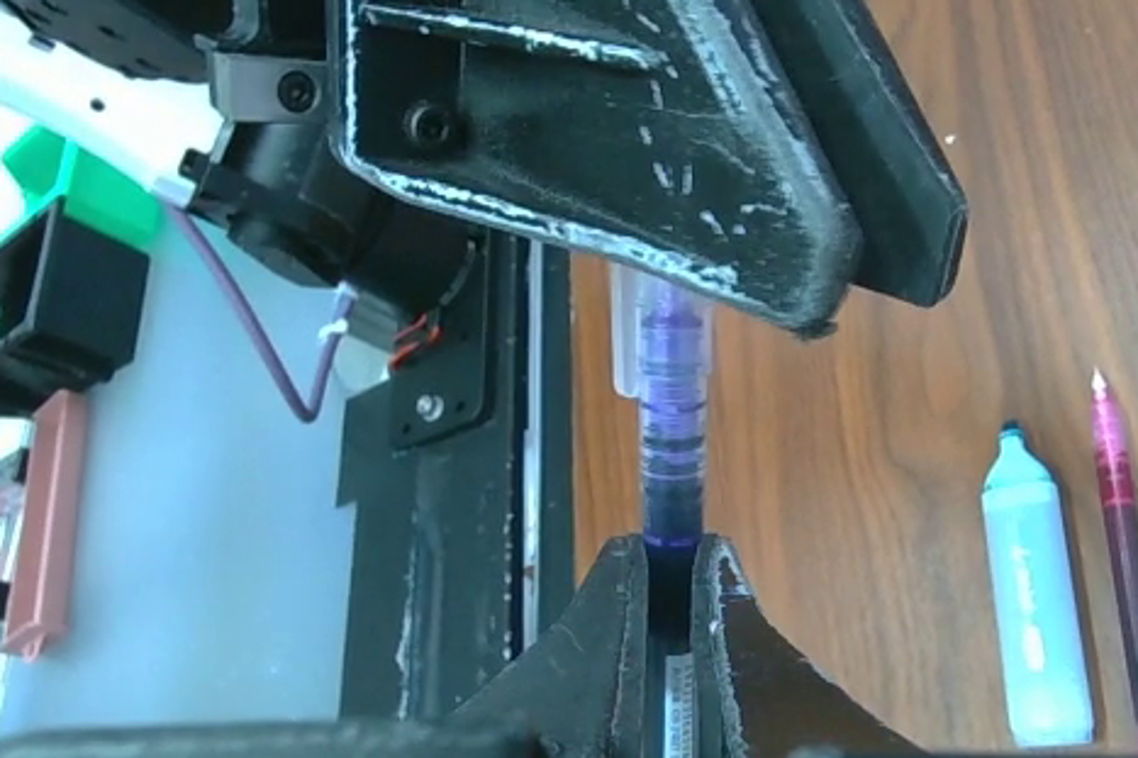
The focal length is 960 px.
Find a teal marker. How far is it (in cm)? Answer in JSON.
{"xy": [1039, 642], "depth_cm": 28.1}
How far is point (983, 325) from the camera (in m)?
0.340
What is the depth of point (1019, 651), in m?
0.284
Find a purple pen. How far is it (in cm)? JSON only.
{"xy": [1114, 476], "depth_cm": 29.0}
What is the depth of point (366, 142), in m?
0.134
